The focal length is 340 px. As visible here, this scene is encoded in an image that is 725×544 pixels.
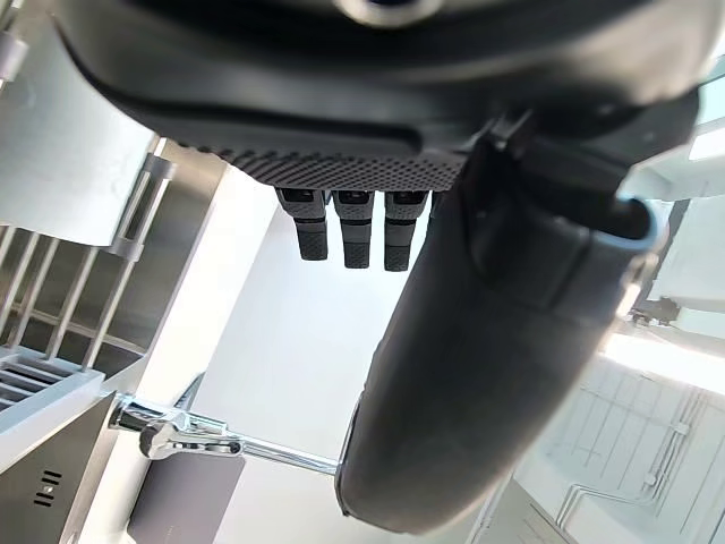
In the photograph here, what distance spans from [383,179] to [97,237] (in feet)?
0.753

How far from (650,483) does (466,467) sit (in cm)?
266.3

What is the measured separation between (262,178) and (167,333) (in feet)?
1.539

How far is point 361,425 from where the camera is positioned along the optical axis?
6.9 cm

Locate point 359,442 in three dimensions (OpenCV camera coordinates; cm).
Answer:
(-0.4, 3.2, 7.0)

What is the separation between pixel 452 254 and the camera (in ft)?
0.162

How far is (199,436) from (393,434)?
453mm

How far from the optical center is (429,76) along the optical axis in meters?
0.040

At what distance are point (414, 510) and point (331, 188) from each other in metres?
0.082

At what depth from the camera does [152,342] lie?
1.428ft

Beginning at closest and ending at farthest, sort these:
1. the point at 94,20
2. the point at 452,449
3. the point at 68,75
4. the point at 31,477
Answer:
the point at 94,20, the point at 452,449, the point at 68,75, the point at 31,477

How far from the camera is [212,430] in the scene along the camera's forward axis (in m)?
0.435

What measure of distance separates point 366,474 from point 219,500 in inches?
34.95

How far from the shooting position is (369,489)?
2.84 inches

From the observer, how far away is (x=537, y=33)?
1.40 inches

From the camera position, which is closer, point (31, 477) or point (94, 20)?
point (94, 20)

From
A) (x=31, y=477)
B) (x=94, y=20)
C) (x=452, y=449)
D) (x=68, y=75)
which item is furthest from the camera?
(x=31, y=477)

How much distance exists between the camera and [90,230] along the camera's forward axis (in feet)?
0.694

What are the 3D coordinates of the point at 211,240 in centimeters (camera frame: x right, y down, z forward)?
(-24.0, -6.8, 48.3)

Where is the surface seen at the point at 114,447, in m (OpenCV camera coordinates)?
(-0.323, 0.193, 0.409)

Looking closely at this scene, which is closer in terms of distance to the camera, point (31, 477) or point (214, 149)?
point (214, 149)

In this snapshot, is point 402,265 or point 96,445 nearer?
point 402,265

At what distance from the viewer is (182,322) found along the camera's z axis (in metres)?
0.514
